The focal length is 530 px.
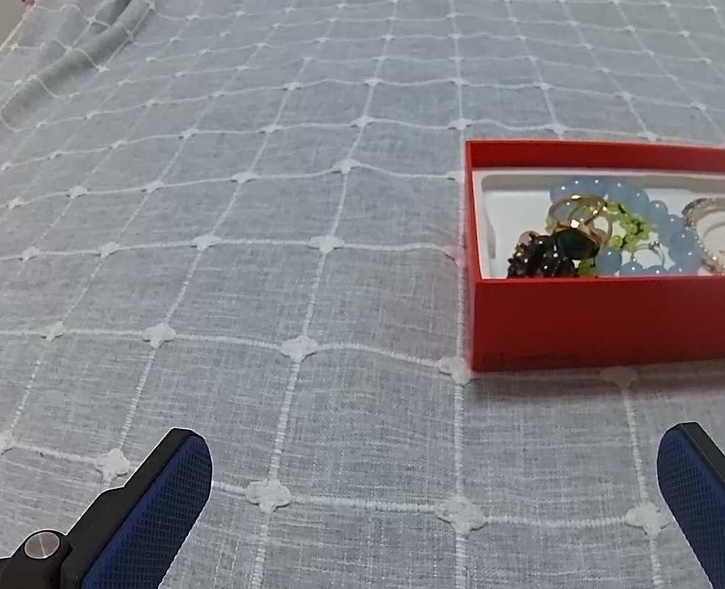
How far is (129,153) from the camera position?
398 millimetres

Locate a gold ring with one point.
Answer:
(577,214)

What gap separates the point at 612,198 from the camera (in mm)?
232

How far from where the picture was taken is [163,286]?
0.278m

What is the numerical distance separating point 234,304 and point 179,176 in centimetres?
14.7

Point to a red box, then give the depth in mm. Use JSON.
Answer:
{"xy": [653, 318], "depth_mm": 190}

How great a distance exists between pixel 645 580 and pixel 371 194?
249 millimetres

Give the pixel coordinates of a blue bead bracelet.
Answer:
[667, 235]

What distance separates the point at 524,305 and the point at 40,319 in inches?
10.27

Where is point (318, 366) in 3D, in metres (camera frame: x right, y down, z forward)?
(-0.020, 0.031, 0.231)

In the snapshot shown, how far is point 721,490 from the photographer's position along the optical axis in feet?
0.221

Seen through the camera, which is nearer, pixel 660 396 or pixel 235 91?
pixel 660 396

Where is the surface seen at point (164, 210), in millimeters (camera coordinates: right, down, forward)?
(-131, -53, 331)

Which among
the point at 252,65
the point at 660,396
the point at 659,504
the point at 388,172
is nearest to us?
the point at 659,504

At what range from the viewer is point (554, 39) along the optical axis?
49.8 cm

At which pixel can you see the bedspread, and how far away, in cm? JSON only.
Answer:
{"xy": [223, 189], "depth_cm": 34.1}

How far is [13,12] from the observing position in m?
0.770

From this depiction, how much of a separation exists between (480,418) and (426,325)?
2.07 inches

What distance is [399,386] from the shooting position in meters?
0.220

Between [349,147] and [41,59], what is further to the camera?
[41,59]

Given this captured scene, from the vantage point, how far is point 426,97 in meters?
0.401
